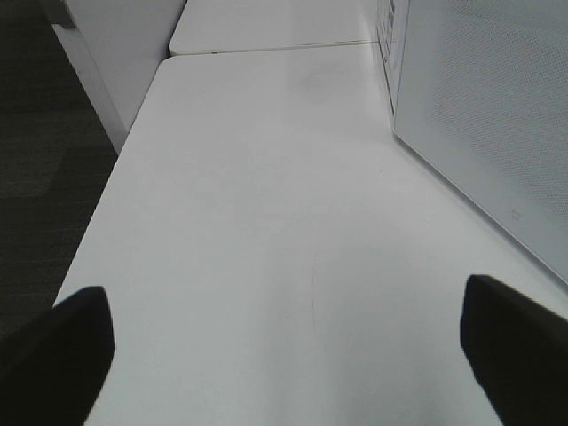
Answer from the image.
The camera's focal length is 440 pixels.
the spot at pixel (224, 184) depth value = 51.5 cm
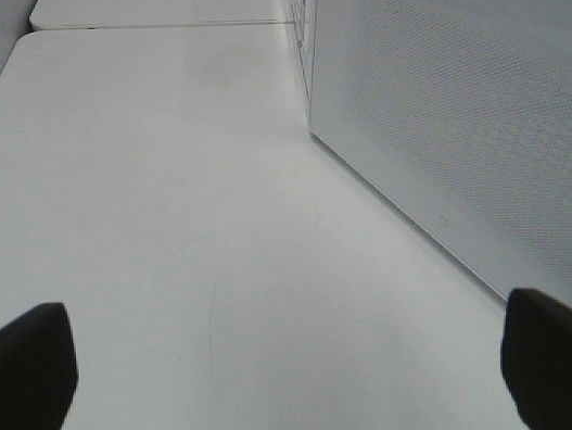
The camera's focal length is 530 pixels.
the spot at pixel (570, 193) depth value = 32.7 cm
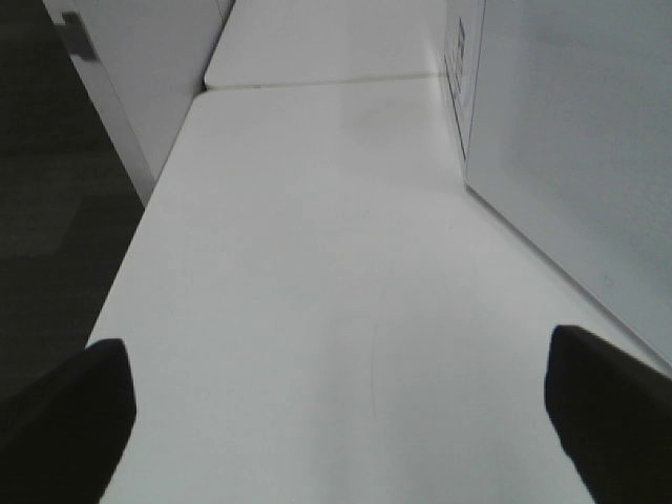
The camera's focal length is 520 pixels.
the spot at pixel (116, 140) depth value = 56.7 cm
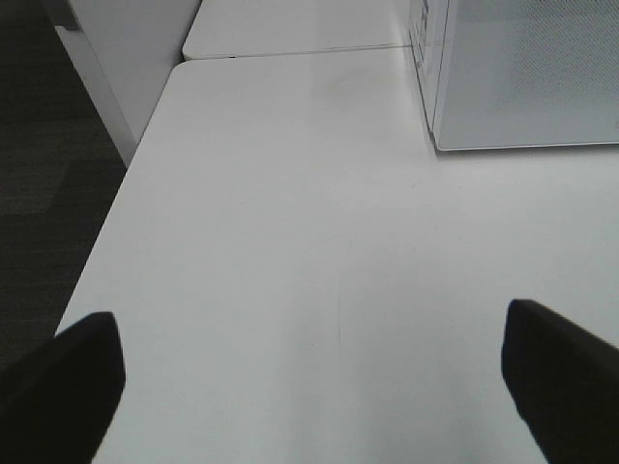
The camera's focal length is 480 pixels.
the spot at pixel (588, 147) depth value = 51.9 cm
